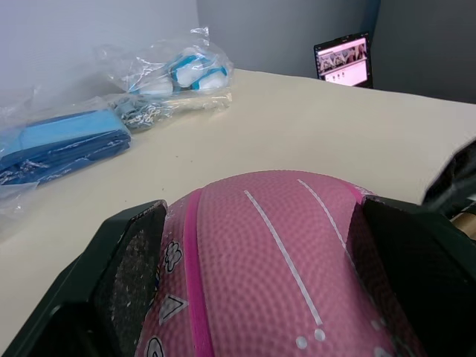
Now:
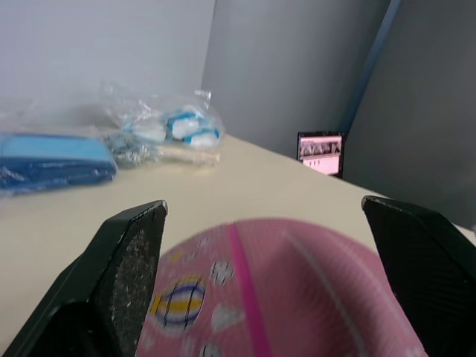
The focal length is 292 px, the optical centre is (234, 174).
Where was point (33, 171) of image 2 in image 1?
[53, 157]
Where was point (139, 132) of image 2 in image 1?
[145, 90]
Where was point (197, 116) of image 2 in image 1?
[199, 58]
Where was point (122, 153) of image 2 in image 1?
[132, 117]
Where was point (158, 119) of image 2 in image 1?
[161, 71]
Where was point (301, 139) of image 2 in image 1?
[319, 52]
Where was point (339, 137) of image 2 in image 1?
[363, 40]
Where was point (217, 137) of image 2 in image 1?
[225, 75]
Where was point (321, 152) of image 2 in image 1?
[344, 61]
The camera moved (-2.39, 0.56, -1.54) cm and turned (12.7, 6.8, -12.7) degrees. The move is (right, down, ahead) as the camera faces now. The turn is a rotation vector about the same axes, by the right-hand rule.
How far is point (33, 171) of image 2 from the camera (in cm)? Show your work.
Same point in image 1: (53, 157)
Lens distortion: small
With the camera's turn undone = (53, 157) rotated by (-12.7, -6.8, 12.7) degrees = (4, 176)
Shift in x = 4 - 33 = -29 px
Pixels from centre = 4 - 234 = -230 px
Depth = (focal length * move right - pixels from centre * move ahead) / shift = (292 * (-2.39) - (-230) * (-1.54)) / (-29) = (-697.88 - 354.2) / (-29) = -1052.08 / (-29) = 36.3 cm
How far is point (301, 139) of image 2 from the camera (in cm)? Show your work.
Same point in image 1: (319, 52)
Lens distortion: small
With the camera's turn undone = (319, 52) rotated by (-12.7, -6.8, 12.7) degrees = (295, 140)
Shift in x = 295 - 301 = -6 px, too small to triangulate
Estimated depth ~ 90.4 cm
